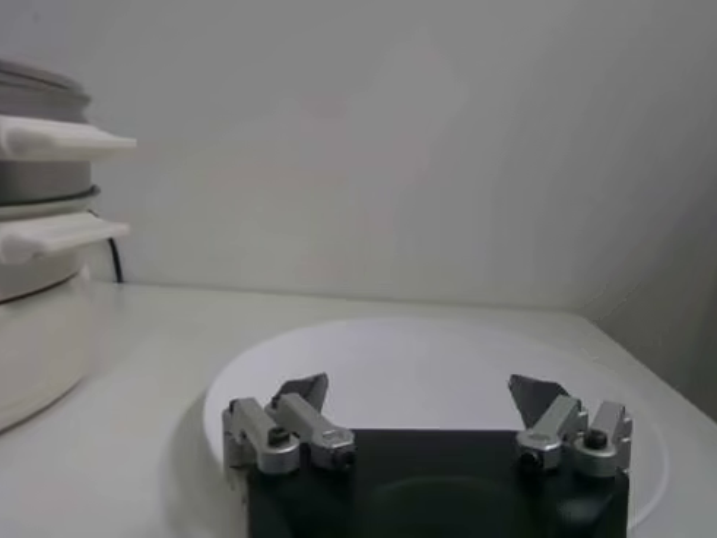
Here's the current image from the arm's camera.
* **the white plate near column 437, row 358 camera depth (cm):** 44.9
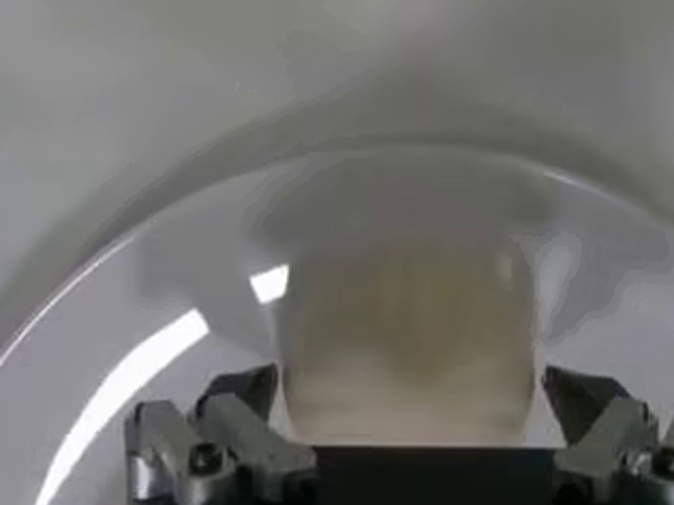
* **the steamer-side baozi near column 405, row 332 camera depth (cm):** 23.4
